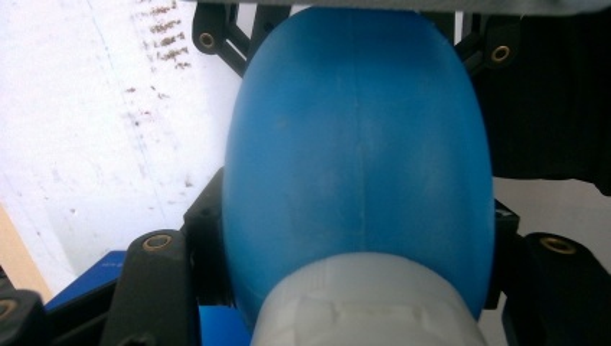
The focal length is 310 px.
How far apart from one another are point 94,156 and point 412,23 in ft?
1.155

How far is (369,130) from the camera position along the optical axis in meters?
0.063

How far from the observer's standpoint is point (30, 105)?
309 mm

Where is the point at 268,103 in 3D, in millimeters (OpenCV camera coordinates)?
(-8, -15, 67)

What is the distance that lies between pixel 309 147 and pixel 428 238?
0.100ft

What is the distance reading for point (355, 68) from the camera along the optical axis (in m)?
0.065

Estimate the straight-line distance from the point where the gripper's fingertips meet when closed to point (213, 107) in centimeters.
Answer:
20.7

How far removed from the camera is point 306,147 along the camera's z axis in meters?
0.064

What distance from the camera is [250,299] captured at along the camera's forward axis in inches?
2.77

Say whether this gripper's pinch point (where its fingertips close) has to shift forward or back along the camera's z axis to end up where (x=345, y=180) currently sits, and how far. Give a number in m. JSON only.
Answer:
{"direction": "back", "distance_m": 0.051}

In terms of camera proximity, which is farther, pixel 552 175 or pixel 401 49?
pixel 552 175

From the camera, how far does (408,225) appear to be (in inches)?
2.48

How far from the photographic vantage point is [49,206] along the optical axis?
0.358 meters

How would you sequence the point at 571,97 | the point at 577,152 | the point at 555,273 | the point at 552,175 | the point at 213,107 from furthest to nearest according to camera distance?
1. the point at 552,175
2. the point at 577,152
3. the point at 571,97
4. the point at 213,107
5. the point at 555,273

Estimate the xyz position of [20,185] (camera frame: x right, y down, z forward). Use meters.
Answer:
(-0.322, 0.013, 0.351)

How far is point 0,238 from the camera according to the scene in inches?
15.49

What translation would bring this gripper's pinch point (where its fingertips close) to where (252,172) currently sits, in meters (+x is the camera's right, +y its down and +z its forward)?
(-0.021, -0.008, -0.046)

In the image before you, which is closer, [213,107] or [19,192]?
[213,107]

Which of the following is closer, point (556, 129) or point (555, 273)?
point (555, 273)

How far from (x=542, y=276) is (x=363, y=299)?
0.131 ft

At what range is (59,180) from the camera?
0.341 meters

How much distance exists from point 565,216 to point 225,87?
118.1cm

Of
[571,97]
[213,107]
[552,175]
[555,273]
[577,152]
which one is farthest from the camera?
[552,175]

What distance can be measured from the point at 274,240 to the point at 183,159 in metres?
0.272

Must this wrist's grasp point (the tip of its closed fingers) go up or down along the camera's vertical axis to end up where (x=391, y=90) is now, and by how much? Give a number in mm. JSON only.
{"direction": "up", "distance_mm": 25}

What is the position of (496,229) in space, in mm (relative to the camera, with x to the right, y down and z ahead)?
(47, 14, 77)

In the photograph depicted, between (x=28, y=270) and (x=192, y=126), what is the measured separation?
13.08 inches
